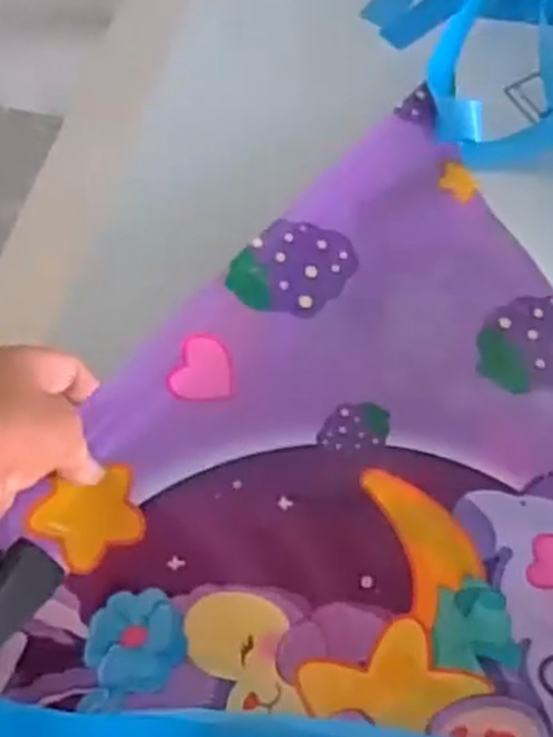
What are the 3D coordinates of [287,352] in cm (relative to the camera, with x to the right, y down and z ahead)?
(0.8, -0.9, 57.3)

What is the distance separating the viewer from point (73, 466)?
49.8cm

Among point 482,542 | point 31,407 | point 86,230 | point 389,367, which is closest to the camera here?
point 31,407

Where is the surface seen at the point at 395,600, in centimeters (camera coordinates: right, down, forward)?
(6.4, 12.5, 49.9)

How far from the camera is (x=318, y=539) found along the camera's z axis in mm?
520

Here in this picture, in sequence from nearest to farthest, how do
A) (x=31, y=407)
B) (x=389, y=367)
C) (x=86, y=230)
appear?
(x=31, y=407)
(x=389, y=367)
(x=86, y=230)

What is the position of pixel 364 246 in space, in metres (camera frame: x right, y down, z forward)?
(0.057, -0.078, 0.605)

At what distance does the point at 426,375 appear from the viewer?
564mm

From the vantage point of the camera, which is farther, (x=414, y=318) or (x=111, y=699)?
(x=414, y=318)

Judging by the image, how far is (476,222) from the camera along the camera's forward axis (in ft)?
2.013

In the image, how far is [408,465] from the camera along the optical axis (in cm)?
53.6

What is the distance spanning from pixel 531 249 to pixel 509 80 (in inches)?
5.44

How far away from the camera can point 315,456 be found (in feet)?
1.774

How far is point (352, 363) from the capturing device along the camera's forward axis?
56.9 cm

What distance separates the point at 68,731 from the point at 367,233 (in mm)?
342

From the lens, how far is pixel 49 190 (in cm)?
64.4

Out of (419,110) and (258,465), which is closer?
(258,465)

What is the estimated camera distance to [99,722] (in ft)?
1.499

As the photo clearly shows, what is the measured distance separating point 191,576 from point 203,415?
9.4 centimetres

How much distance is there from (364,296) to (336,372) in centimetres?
5.7

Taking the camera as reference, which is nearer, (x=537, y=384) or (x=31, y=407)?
(x=31, y=407)

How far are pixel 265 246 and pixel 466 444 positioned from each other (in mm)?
178

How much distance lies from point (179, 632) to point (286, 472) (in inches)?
4.13
